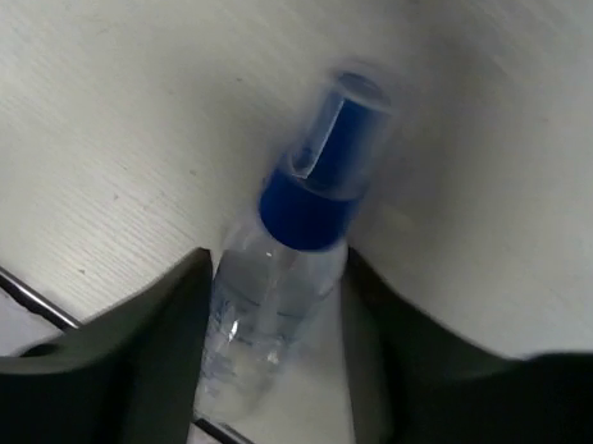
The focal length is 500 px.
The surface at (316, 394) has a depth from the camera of 7.8in.
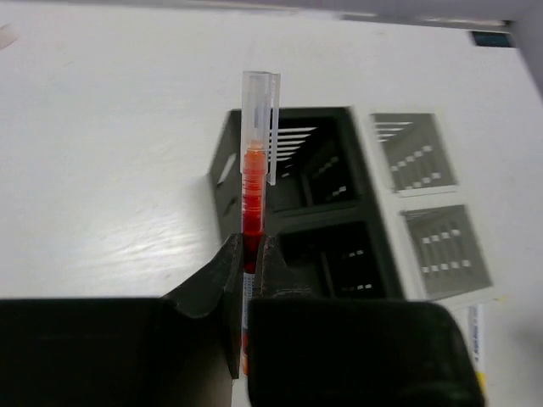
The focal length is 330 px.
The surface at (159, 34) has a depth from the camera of 16.2in.
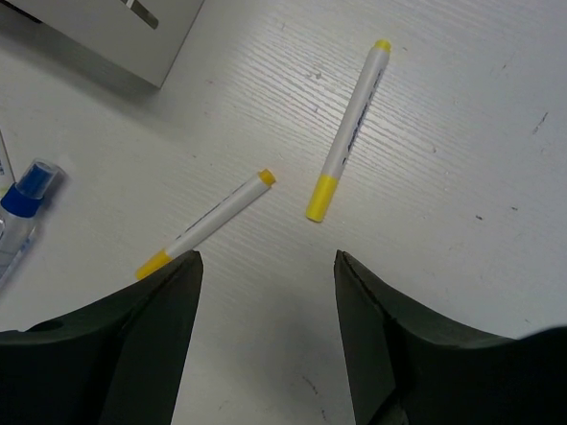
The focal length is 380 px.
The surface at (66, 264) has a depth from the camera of 11.3in.
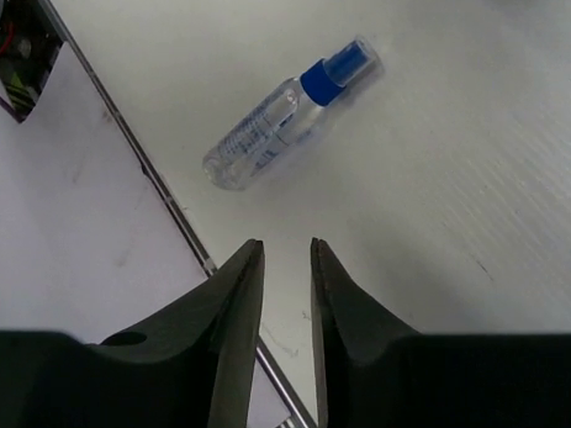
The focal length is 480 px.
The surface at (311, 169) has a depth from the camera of 12.0in.
